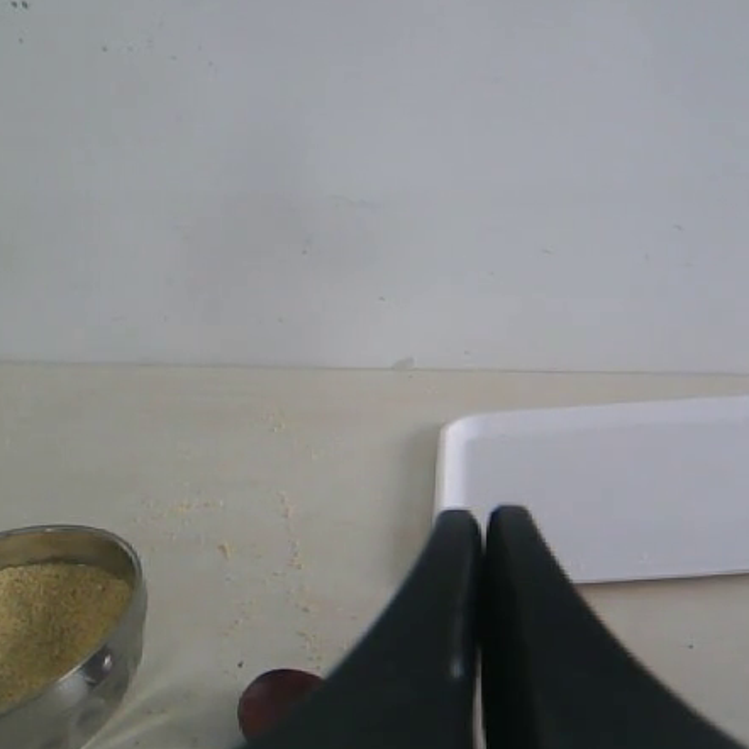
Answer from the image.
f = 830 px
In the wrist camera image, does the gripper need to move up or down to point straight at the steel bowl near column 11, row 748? Down
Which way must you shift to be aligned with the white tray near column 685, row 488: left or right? Right
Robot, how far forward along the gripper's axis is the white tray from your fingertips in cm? 36.5 centimetres
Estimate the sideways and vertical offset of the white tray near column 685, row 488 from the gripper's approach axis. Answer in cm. Right by 13.0 centimetres / down by 20.0 centimetres
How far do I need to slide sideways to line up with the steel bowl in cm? Left by 17.9 centimetres
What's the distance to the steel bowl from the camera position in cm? 31.9 centimetres
